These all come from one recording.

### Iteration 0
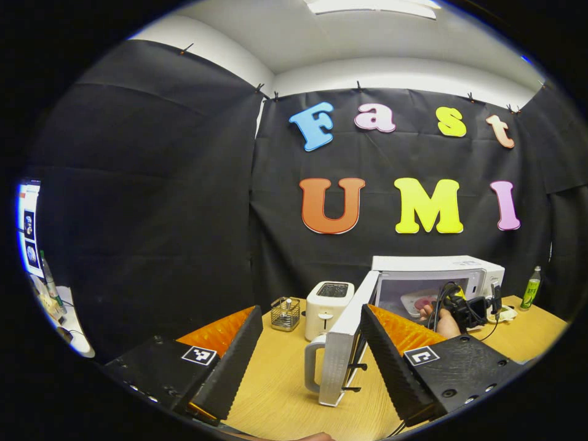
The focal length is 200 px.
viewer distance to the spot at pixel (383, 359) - 2.9in

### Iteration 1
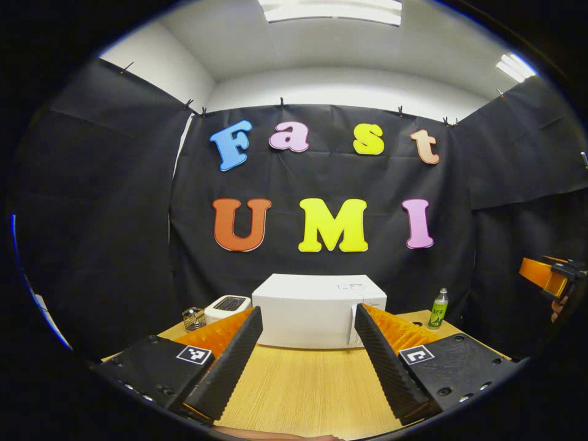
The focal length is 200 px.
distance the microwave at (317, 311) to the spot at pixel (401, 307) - 25.4in
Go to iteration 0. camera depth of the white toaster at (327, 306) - 17.2in
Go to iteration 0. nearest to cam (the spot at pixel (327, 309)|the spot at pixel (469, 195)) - The spot at pixel (327, 309)
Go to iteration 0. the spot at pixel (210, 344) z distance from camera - 3.3in
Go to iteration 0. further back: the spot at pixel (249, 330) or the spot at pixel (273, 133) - The spot at pixel (273, 133)
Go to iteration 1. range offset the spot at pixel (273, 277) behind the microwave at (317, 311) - 9.1in
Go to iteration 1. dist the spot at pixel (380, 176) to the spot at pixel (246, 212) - 29.1in
